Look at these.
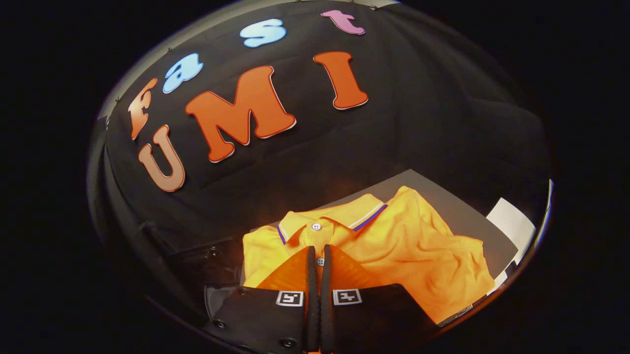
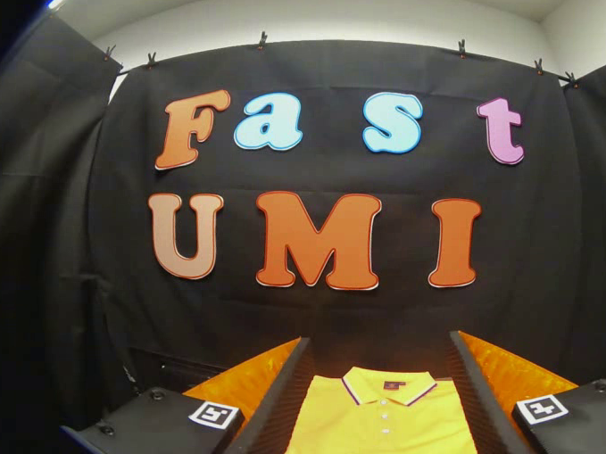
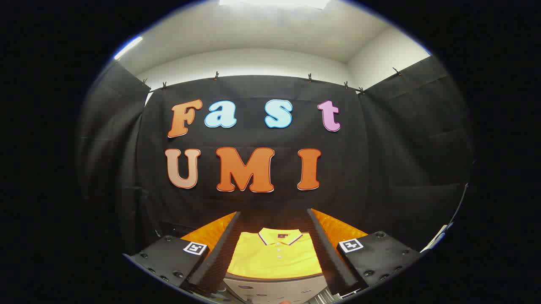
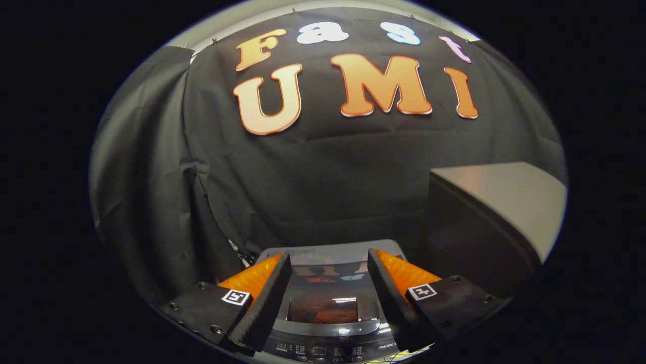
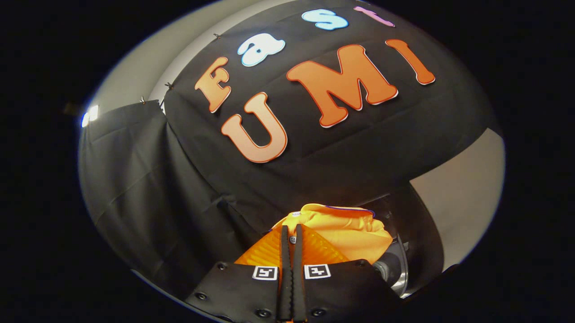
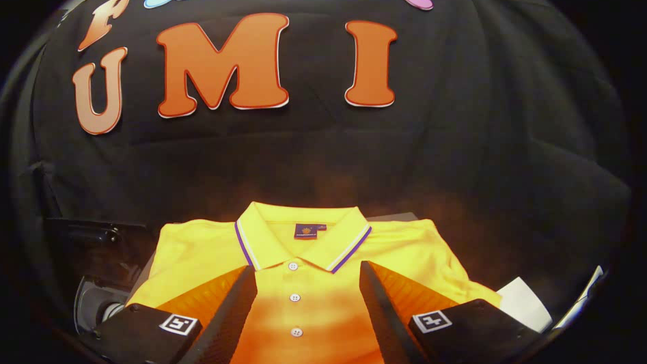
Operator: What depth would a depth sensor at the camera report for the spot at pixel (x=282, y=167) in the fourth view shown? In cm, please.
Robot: About 61.2 centimetres.
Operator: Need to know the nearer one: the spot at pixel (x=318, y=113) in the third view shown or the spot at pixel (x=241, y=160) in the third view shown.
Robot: The spot at pixel (x=241, y=160) in the third view shown.
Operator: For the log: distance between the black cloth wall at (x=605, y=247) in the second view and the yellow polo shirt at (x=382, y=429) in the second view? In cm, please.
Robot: About 106.3 centimetres.
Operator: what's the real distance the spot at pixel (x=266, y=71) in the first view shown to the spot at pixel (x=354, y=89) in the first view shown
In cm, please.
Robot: About 34.8 centimetres.
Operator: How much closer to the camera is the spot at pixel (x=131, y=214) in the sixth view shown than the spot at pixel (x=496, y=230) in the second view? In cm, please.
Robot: 20.0 centimetres.
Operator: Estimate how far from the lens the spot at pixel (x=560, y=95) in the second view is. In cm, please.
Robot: About 74.7 centimetres.
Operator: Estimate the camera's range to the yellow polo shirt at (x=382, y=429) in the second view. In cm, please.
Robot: About 36.6 centimetres.
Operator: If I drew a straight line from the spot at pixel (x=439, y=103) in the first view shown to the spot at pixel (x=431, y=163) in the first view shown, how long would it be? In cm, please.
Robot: About 43.7 centimetres.
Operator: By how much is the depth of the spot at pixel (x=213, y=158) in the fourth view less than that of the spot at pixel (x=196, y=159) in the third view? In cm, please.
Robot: 19.7 centimetres.
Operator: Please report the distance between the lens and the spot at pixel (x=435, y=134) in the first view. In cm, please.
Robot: About 69.0 centimetres.
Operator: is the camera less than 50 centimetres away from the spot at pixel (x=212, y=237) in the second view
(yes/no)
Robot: No.
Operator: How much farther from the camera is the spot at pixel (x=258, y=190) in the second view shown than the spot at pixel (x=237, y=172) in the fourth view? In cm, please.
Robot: 23.3 centimetres.
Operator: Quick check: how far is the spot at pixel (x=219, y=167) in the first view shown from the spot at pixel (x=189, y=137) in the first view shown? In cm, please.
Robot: About 19.9 centimetres.
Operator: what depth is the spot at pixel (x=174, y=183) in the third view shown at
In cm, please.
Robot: About 75.1 centimetres.
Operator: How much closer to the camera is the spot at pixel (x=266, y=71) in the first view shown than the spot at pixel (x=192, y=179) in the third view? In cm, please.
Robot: 36.4 centimetres.
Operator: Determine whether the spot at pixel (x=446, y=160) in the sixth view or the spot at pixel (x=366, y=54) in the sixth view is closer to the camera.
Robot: The spot at pixel (x=366, y=54) in the sixth view.
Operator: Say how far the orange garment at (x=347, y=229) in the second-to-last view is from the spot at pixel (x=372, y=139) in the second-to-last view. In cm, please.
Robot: About 47.8 centimetres.
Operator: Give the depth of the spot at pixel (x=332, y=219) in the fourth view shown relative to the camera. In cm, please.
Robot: About 66.7 centimetres.
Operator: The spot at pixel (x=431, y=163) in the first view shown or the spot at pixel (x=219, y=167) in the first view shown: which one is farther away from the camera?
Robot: The spot at pixel (x=431, y=163) in the first view shown.
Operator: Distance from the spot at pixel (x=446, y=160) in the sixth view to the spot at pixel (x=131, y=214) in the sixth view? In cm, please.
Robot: About 123.8 centimetres.
